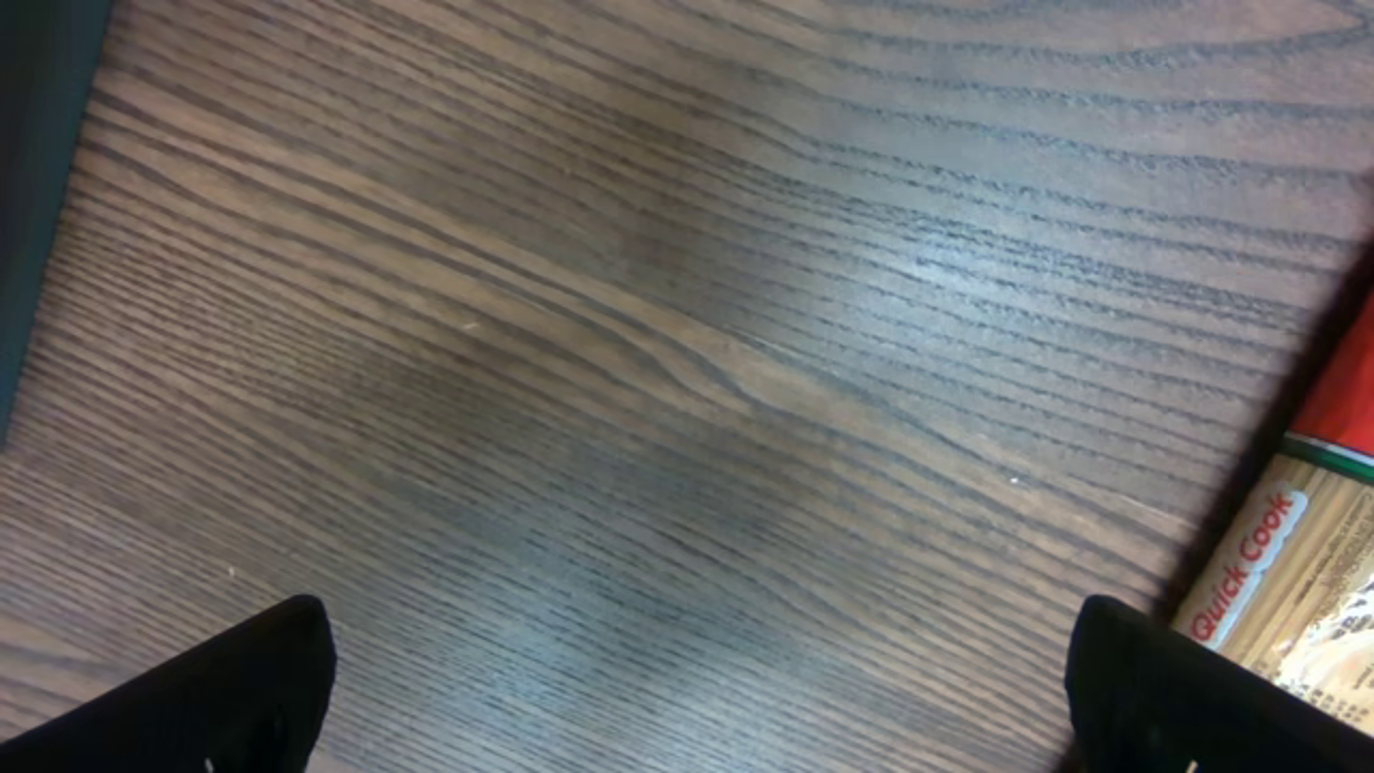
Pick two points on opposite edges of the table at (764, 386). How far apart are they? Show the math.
True span ≈ 33.2 cm
Endpoints: (22, 386), (1267, 386)
Apparent span = 1267 − 22 = 1245 px
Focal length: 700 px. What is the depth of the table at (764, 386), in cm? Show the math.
Distance from the camera = focal length × true span / apparent span = 700 × 33.2 / 1245 = 18.7 cm
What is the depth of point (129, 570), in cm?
20.1
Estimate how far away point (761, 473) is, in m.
0.183
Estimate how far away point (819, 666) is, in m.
0.190
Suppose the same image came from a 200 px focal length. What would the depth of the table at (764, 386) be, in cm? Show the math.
Distance from the camera = focal length × true span / apparent span = 200 × 33.2 / 1245 = 5.3 cm
